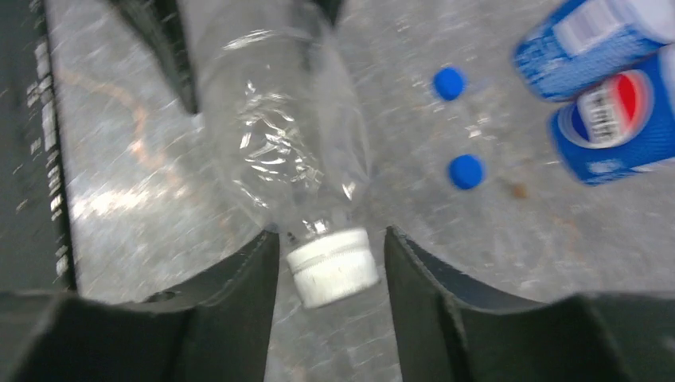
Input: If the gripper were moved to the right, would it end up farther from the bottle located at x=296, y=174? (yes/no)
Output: yes
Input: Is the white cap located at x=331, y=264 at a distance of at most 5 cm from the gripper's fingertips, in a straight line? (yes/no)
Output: yes
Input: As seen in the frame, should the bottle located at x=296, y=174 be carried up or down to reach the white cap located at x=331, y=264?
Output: down
